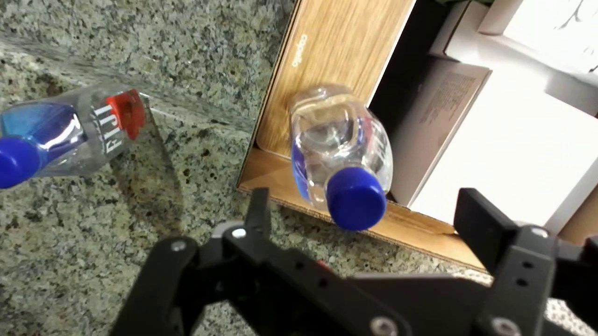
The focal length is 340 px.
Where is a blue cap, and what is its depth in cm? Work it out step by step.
Pixel: (356, 199)
Opposite edges: (350, 167), (361, 230)
Size in pixels = sqrt((361 - 350)^2 + (230 - 167)^2) = 64 px
Actual size: about 3.5 cm
Depth = focal length * actual size / size in pixels = 340 * 3.5 / 64 = 18.6 cm
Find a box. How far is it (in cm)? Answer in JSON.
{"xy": [405, 227], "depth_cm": 30.9}
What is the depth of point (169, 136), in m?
0.396
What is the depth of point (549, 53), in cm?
27.1
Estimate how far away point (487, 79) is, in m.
0.278
